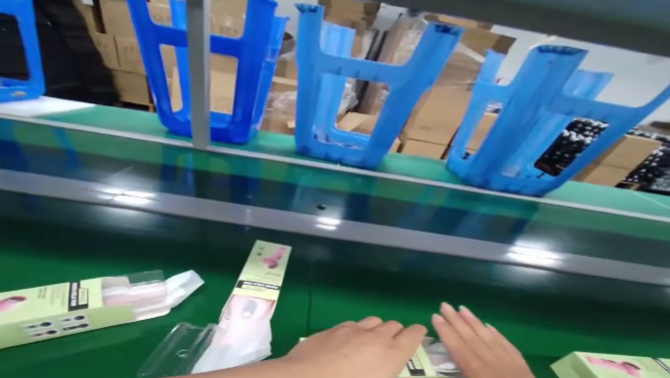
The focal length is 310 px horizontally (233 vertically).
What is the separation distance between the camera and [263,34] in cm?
87.7

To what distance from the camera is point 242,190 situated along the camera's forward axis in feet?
3.355

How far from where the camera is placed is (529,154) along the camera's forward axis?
1182mm

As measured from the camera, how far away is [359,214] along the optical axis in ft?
3.660

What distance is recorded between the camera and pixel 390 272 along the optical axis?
1234 millimetres

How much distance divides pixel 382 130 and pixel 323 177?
24.1cm

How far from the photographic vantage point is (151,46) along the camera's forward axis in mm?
840

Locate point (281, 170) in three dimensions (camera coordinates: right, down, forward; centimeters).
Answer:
(-17.0, -7.0, 99.5)

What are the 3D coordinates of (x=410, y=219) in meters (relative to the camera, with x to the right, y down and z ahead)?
(0.263, 0.149, 1.135)

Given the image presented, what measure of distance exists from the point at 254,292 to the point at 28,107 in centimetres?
115.5

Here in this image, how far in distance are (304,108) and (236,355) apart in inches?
34.23

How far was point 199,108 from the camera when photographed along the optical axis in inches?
33.28

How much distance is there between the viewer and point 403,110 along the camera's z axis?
91.9cm

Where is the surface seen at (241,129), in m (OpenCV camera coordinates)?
(-0.286, -0.231, 1.000)

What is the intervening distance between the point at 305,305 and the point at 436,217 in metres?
0.861

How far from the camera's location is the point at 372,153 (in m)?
1.003

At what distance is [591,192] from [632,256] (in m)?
0.365

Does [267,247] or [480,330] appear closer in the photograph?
[480,330]

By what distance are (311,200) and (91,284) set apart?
811mm
